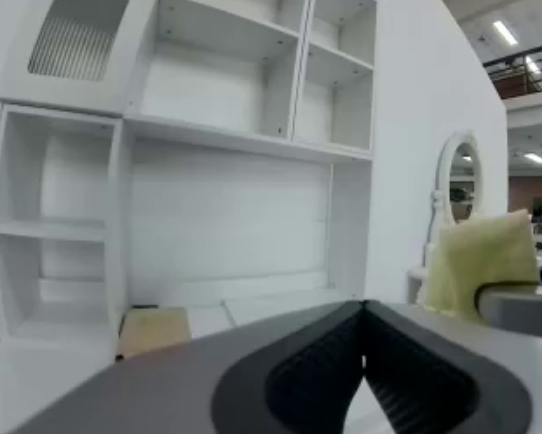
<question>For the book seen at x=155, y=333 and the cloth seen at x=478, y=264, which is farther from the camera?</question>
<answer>The book</answer>
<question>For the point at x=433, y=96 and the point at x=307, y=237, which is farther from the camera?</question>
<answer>The point at x=433, y=96</answer>
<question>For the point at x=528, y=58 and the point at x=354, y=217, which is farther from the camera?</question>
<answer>The point at x=528, y=58</answer>
